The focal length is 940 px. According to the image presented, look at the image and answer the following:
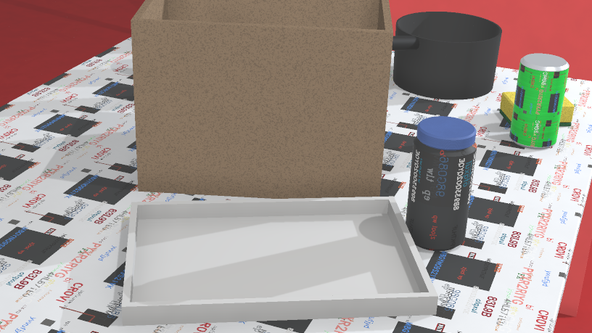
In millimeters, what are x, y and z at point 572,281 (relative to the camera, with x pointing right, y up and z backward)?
(588, -244, -2008)

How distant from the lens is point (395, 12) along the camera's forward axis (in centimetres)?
191.7

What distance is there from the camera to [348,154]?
1.135 meters

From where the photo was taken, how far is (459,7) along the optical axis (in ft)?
6.116

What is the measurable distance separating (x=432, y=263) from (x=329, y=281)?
125mm

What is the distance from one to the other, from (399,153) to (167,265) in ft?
1.390

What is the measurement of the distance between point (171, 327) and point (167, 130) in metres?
0.299

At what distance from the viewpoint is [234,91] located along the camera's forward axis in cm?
110.7

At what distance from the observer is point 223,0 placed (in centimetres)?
125.7

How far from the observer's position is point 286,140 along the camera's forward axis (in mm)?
1131

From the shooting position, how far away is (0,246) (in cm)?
104.0

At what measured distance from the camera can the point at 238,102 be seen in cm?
111.3

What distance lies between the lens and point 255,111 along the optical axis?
1.117 meters

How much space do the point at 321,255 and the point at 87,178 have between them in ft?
1.133

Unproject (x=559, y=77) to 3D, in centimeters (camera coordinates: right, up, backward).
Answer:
(35.9, 12.1, -128.3)

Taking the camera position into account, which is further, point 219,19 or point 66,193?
point 219,19

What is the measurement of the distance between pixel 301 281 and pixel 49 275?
0.266 meters

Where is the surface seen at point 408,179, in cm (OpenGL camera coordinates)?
(14.6, -1.7, -122.8)

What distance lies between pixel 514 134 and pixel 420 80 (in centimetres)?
21.1
